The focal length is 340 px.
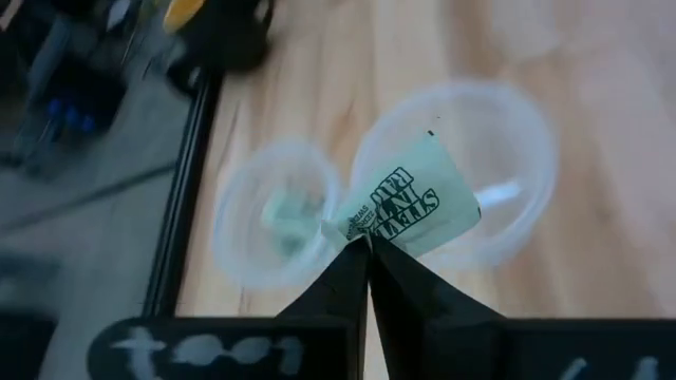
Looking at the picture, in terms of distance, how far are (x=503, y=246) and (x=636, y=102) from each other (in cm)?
12.4

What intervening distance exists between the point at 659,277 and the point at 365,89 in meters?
0.264

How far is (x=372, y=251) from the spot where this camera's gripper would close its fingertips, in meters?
0.015

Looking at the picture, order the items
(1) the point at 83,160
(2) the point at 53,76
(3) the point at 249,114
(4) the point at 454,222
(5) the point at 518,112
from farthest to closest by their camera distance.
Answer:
1. (1) the point at 83,160
2. (2) the point at 53,76
3. (3) the point at 249,114
4. (5) the point at 518,112
5. (4) the point at 454,222

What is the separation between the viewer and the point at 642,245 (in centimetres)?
18.7

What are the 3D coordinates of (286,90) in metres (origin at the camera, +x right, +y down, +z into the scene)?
(-0.064, -0.123, 0.408)

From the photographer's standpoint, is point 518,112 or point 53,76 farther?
point 53,76

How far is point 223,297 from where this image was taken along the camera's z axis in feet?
1.087

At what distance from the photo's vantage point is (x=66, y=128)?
2.875 meters

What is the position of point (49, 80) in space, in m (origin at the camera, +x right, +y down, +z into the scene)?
(-2.088, -0.806, 2.424)

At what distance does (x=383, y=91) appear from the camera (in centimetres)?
33.0

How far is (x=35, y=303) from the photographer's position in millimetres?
2268

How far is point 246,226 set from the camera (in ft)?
0.858

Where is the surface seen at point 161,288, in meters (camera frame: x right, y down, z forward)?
(-0.191, 0.102, 0.362)

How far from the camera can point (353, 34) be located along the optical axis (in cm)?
38.6

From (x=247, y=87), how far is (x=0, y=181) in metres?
4.247

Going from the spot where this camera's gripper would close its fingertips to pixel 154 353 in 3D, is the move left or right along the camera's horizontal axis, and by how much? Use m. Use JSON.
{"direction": "left", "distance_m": 0.029}

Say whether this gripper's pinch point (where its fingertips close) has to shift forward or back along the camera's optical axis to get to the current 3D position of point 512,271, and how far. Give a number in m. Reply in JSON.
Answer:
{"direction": "forward", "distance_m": 0.104}

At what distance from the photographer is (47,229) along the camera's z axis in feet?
8.580

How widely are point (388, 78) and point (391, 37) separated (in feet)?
0.177

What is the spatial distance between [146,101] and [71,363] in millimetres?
1777

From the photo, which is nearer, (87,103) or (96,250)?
(96,250)

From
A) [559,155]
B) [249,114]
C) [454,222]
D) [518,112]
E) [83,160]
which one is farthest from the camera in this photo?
[83,160]

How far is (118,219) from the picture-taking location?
2.123 metres

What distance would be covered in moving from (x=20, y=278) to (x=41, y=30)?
6.253 ft

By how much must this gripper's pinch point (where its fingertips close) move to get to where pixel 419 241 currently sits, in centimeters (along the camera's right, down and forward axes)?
(1.6, -0.4, 0.1)

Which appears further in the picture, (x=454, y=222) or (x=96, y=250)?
(x=96, y=250)
